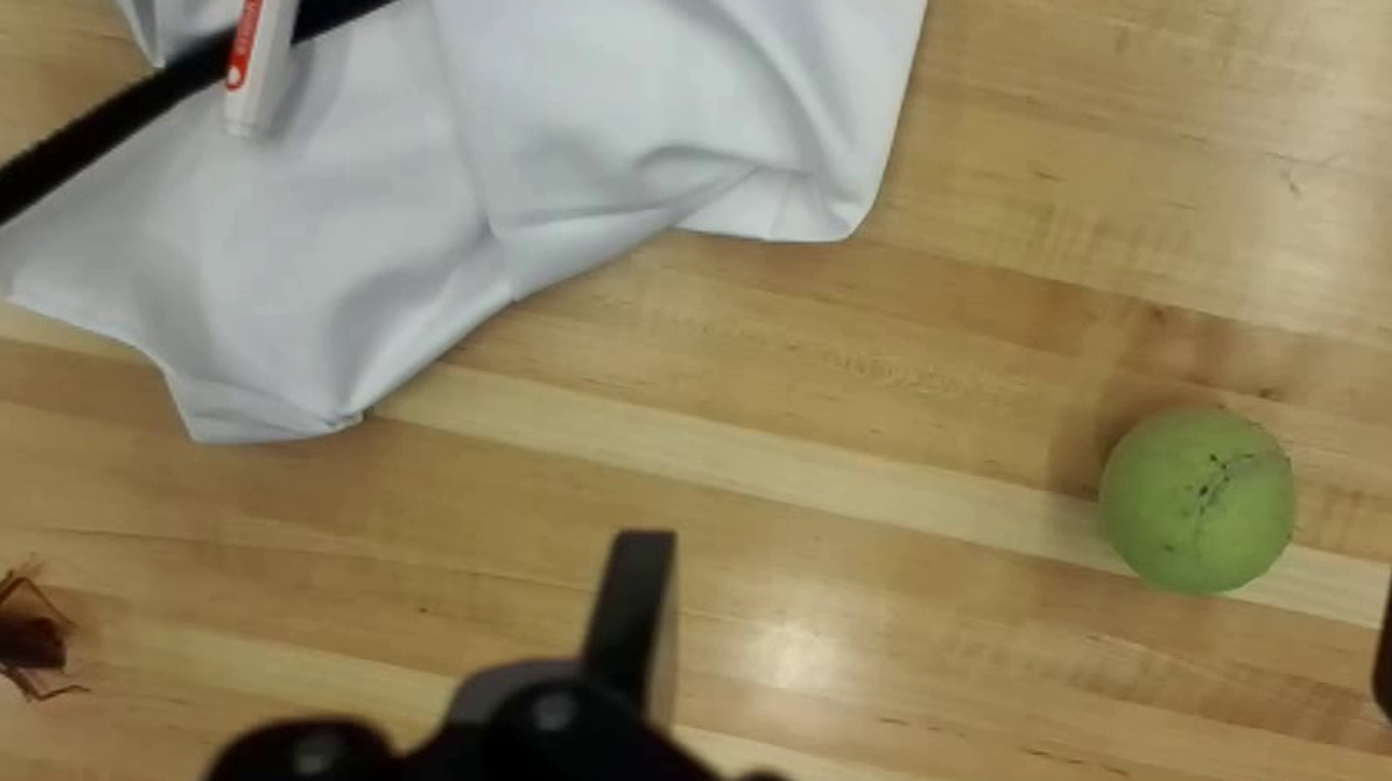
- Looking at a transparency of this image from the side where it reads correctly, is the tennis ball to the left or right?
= right
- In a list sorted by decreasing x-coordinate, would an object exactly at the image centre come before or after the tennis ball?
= after
